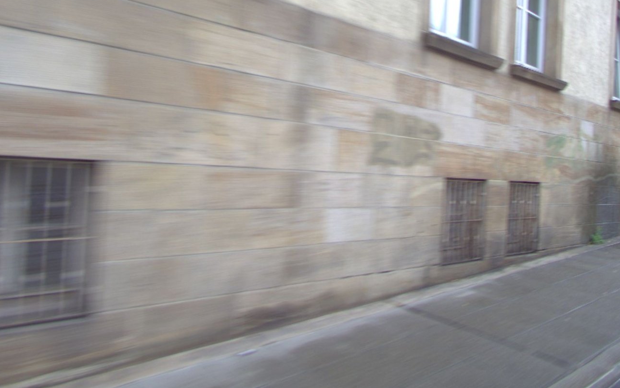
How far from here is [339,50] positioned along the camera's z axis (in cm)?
418

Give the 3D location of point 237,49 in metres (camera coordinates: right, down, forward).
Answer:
(-0.55, -1.05, 3.54)

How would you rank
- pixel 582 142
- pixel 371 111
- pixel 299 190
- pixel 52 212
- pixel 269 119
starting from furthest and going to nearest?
pixel 582 142 → pixel 371 111 → pixel 299 190 → pixel 269 119 → pixel 52 212

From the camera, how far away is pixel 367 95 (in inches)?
175

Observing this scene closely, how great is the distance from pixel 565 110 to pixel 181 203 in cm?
612

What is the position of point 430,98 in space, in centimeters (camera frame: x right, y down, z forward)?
(127, -98, 502)

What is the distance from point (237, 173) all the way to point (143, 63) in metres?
1.01

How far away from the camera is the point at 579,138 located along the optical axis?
746 cm

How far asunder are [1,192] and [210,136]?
4.37ft

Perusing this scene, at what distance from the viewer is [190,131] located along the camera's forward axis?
3340 mm

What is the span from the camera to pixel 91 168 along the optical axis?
124 inches

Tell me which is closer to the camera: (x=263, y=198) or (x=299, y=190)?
(x=263, y=198)

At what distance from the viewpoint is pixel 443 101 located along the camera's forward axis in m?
5.18

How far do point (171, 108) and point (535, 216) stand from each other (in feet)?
18.1

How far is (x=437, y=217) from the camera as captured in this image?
17.1 ft

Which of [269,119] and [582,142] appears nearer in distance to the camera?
[269,119]

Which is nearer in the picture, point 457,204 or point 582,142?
point 457,204

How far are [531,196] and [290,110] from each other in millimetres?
4470

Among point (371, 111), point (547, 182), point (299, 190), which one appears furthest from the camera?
point (547, 182)

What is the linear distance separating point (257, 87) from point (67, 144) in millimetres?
1418

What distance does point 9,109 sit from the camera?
265cm

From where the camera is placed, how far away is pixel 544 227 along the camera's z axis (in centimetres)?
680

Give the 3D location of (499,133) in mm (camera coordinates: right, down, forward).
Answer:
(2362, -732, 5936)
